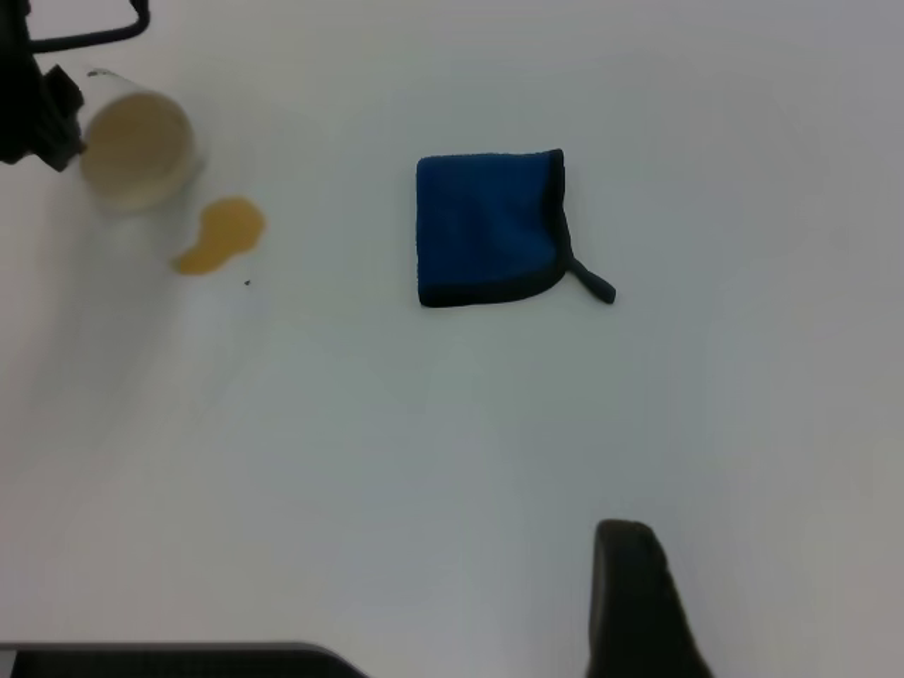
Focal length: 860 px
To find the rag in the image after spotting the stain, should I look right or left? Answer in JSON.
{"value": "right"}
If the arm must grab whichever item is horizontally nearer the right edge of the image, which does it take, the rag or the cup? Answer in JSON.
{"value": "the rag"}
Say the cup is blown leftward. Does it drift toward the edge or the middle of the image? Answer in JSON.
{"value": "the edge"}
